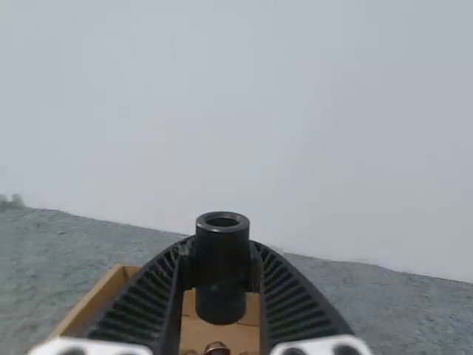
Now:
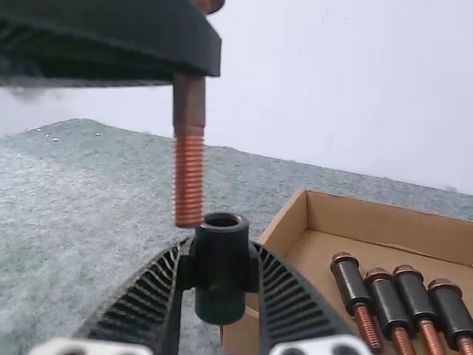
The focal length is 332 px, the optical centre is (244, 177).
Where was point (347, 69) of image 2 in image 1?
[177, 136]
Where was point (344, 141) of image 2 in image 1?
[179, 204]
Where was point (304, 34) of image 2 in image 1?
[133, 100]
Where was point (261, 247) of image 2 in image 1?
moved
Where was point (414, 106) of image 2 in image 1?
[236, 174]
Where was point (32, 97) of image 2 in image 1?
out of view
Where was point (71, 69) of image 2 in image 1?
moved
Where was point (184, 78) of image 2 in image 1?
moved
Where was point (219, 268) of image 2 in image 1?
moved
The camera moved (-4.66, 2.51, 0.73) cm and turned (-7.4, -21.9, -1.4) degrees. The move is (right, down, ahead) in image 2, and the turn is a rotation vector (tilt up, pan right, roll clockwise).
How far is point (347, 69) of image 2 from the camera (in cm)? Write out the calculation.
In image 1: (177, 136)
Lens distortion: small
With the camera's turn undone = (177, 136) rotated by (7.4, 21.9, 1.4) degrees = (307, 91)
Disparity in x = 307 - 347 = -40 px
Pixels from centre = 307 - 244 = 63 px
Depth = (focal length · move right - pixels from centre · move ahead) / disparity = (332 · (-4.66) - 63 · 0.73) / (-40) = (-1547.12 - 45.99) / (-40) = -1593.11 / (-40) = 39.8 cm
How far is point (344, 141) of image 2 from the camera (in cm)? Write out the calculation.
In image 1: (179, 204)
Lens distortion: small
With the camera's turn undone = (179, 204) rotated by (7.4, 21.9, 1.4) degrees = (308, 160)
Disparity in x = 308 - 344 = -36 px
Pixels from centre = 308 - 244 = 64 px
Depth = (focal length · move right - pixels from centre · move ahead) / disparity = (332 · (-4.66) - 64 · 0.73) / (-36) = (-1547.12 - 46.72) / (-36) = -1593.84 / (-36) = 44.3 cm
